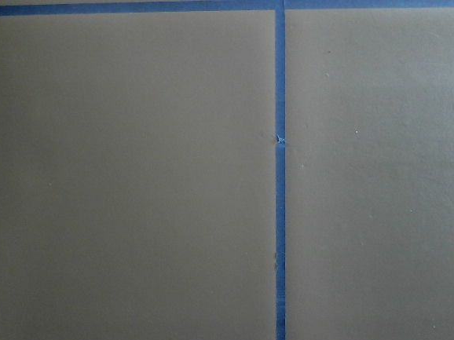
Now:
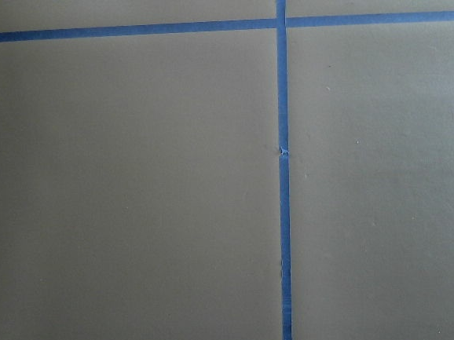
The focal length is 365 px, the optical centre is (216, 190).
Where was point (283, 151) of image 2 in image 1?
[280, 139]
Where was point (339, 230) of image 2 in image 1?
[336, 222]
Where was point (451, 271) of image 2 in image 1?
[447, 265]
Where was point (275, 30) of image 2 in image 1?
[273, 12]
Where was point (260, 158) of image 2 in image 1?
[255, 146]
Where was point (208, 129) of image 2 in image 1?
[202, 116]
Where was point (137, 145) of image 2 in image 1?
[126, 131]
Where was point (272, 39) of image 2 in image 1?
[271, 22]
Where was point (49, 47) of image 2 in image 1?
[33, 24]
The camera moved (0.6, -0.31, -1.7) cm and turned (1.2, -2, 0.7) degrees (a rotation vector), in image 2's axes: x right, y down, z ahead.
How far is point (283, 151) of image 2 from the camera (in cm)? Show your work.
In image 1: (280, 139)
Lens distortion: small
Corrected for the turn = (280, 139) rotated by (-1.2, 2, -0.7) degrees = (292, 146)
Parallax in x = 292 − 283 = 9 px, too small to triangulate
Estimated depth ≈ 38.8 cm
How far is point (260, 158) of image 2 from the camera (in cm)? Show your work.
In image 1: (255, 146)
Lens distortion: small
Corrected for the turn = (255, 146) rotated by (-1.2, 2, -0.7) degrees = (267, 153)
Parallax in x = 267 − 260 = 7 px, too small to triangulate
Estimated depth ≈ 38.9 cm
